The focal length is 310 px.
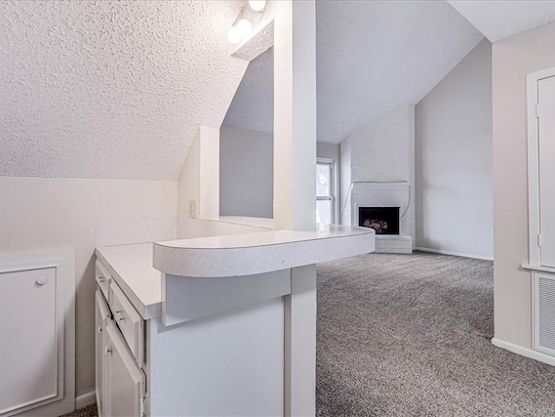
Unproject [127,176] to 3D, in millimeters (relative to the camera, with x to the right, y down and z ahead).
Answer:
(-923, -198, 1910)

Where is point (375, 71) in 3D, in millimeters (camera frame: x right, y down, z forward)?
(1470, -2059, 4665)

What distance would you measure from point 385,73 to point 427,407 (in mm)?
4619

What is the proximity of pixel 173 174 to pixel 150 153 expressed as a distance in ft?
0.79

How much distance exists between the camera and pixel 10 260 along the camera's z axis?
1.59m

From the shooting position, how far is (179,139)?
6.08ft

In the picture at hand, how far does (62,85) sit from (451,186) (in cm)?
605

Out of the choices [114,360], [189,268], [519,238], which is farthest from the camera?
[519,238]

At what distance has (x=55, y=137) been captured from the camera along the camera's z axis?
1.54 metres

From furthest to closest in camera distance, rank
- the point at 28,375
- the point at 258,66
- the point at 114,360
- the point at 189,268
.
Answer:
the point at 258,66
the point at 28,375
the point at 114,360
the point at 189,268

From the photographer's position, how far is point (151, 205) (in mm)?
2029

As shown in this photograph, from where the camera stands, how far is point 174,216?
2128 mm

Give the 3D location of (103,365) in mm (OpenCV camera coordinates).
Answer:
(-784, 709, 1403)

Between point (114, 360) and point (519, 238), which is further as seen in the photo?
point (519, 238)

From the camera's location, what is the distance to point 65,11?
1.17 metres

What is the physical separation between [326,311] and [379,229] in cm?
381

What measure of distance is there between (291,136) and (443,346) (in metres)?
1.98

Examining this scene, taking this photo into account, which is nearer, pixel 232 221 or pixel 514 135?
pixel 232 221

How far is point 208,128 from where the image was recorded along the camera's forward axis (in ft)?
6.12

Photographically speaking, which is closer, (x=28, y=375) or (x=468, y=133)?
(x=28, y=375)

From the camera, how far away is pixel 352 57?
416 centimetres

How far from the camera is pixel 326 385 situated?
1.75 metres

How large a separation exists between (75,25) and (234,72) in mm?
727
